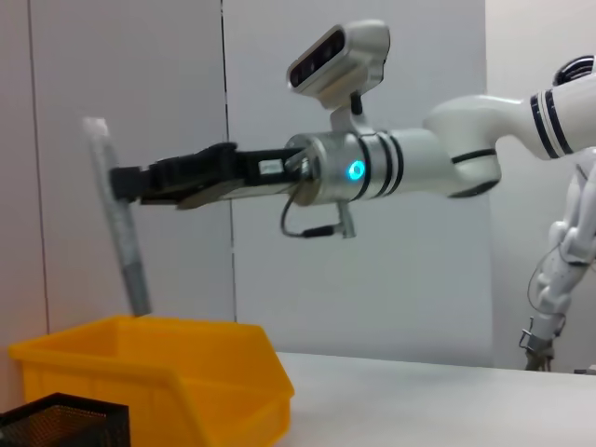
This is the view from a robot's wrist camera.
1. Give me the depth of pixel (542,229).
Roughly 2.44 m.
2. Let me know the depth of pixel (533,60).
Roughly 2.40 m.
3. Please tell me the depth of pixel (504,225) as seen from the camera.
Roughly 2.50 m.
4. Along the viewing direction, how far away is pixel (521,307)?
Roughly 2.49 m.
